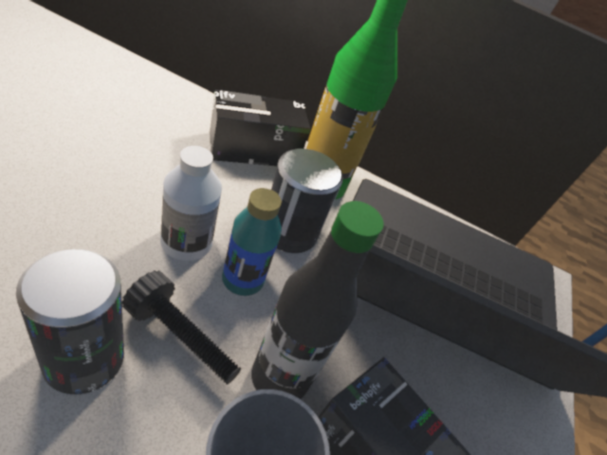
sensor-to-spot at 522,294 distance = 59.7 cm
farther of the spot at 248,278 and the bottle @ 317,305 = the spot at 248,278
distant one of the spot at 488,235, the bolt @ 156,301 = the spot at 488,235
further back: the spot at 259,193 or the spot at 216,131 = the spot at 216,131
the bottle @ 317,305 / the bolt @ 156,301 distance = 18.7 cm
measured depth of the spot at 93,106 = 64.6 cm
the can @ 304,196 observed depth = 48.5 cm
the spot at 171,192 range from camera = 45.0 cm
